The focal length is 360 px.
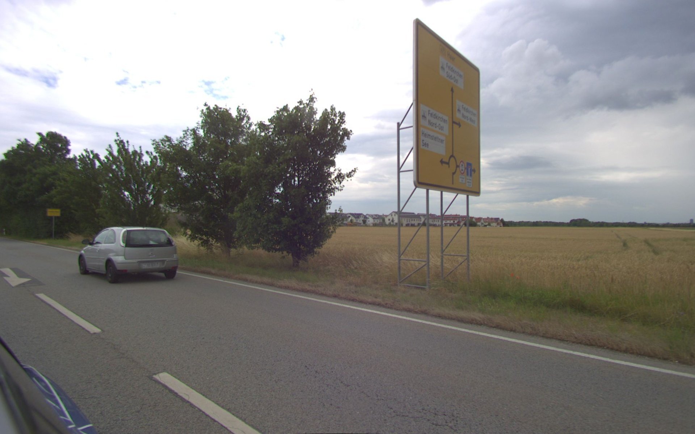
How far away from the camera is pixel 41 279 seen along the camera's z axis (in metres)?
9.64

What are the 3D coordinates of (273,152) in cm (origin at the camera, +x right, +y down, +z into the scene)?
(-232, -209, 1229)

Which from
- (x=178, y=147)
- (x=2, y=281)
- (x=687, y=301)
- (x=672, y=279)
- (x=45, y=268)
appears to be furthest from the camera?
(x=178, y=147)

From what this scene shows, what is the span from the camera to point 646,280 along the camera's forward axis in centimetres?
841

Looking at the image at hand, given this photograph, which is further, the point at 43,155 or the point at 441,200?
the point at 43,155

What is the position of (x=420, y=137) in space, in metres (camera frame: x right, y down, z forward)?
(1.80, -1.74, 8.34)

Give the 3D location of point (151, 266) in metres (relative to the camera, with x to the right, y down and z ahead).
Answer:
(-4.18, 1.08, 7.92)

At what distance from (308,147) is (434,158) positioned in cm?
542

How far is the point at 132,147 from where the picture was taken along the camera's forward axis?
22448 mm

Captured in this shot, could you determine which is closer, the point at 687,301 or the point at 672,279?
the point at 687,301

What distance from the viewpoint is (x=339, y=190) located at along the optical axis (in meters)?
12.7

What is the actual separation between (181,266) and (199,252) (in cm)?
59

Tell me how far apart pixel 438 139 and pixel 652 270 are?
622 centimetres

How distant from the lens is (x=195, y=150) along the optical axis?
14684 mm

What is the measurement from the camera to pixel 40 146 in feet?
129

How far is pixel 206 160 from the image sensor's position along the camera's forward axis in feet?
48.8

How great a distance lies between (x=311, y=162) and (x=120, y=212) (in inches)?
623

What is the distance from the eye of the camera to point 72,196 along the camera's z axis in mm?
27464

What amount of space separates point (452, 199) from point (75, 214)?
2984 cm

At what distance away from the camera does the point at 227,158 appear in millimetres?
14135

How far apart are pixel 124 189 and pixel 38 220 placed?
22.9m

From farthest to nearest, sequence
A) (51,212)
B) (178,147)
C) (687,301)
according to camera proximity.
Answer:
(51,212)
(178,147)
(687,301)

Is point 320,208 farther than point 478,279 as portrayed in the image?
Yes
